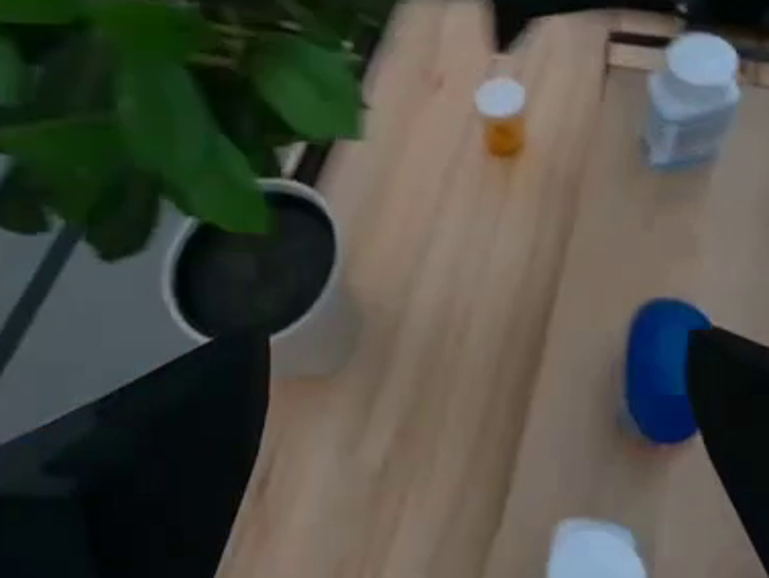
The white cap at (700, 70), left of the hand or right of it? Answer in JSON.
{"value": "right"}
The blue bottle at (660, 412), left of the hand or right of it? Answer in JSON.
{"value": "right"}
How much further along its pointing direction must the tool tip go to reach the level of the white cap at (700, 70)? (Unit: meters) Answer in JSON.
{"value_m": 0.287}
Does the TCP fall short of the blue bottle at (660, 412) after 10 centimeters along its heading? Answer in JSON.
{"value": true}
